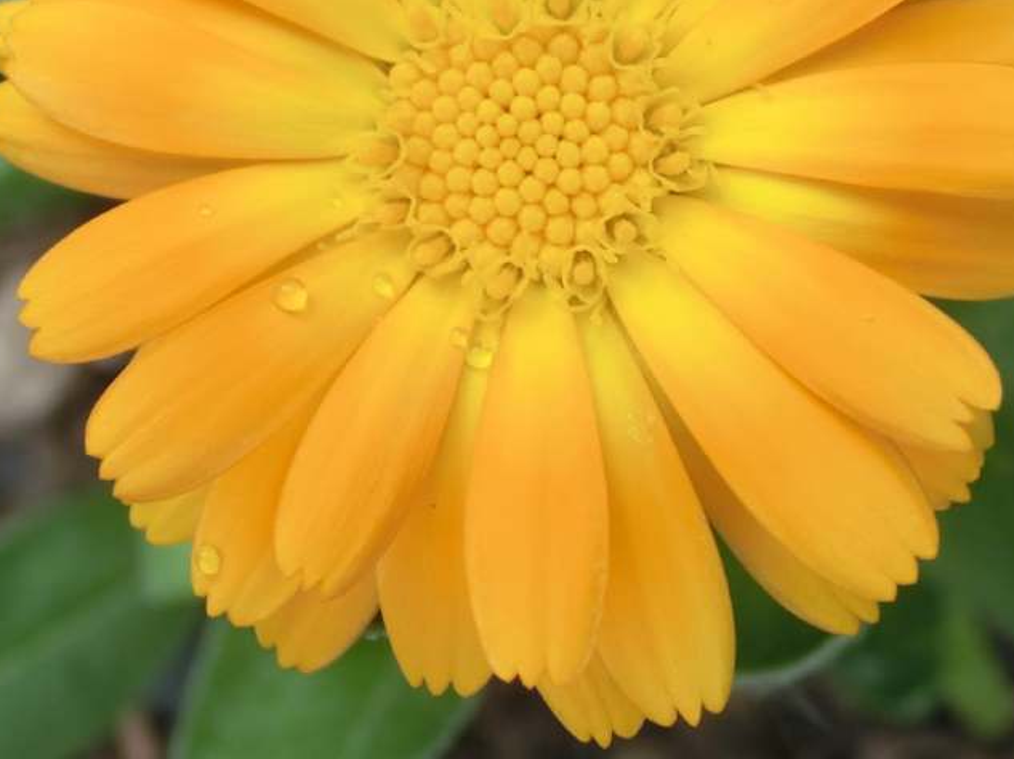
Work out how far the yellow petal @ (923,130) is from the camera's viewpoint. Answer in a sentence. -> It's 4.8 inches away.
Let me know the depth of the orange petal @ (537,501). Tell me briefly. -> Depth: 4.9 inches.
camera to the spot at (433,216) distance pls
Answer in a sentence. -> The depth is 5.5 inches.
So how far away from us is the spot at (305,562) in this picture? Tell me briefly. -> Estimated at 4.8 inches.
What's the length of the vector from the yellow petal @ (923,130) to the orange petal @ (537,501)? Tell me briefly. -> ~1.1 inches
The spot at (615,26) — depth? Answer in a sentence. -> That's 5.5 inches.
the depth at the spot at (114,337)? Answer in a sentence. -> It's roughly 4.9 inches from the lens.
